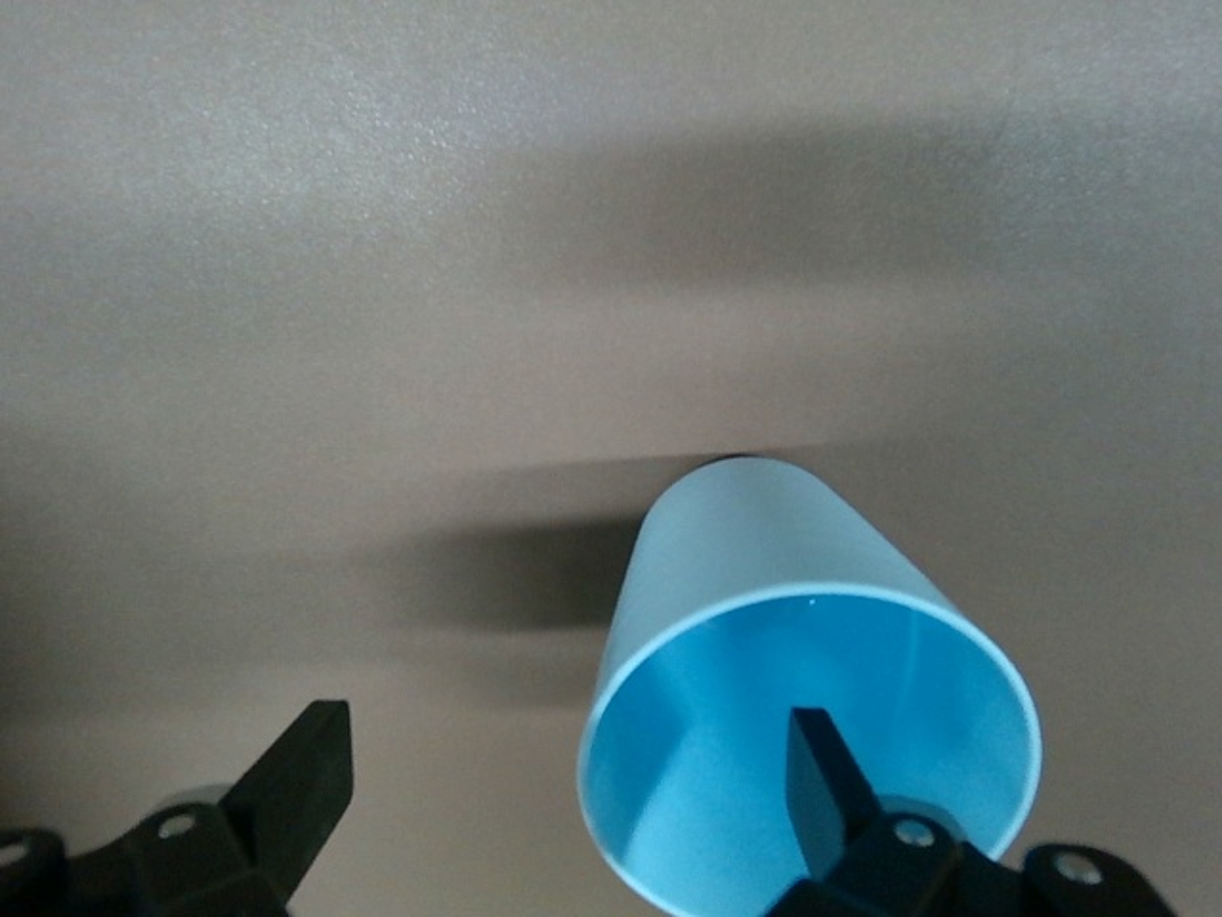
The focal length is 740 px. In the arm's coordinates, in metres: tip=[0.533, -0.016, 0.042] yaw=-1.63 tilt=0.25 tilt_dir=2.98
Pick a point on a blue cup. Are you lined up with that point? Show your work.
Blue cup: pixel (694, 679)
Where the gripper would land: (584, 629)
Gap right in the picture ≈ 0.030 m
Gap up in the picture ≈ -0.001 m
Picture right, in the arm's axes = (cos(yaw), sin(yaw)) = (cos(-1.63), sin(-1.63)) = (-0.059, -0.998)
Picture up, in the arm's axes = (-sin(yaw), cos(yaw)) = (0.998, -0.059)
Move = gap right × picture right + gap up × picture up = 0.030 × (-0.059, -0.998) + (-0.001) × (0.998, -0.059) = (-0.003, -0.030) m
Goal = tip + move = (0.533, -0.016) + (-0.003, -0.030) = (0.530, -0.046) m
Length of the move = √((-0.003)² + (-0.030)²) = 0.030 m
Lined up (within 0.02 m)? 0.030 ≥ 0.02, so no
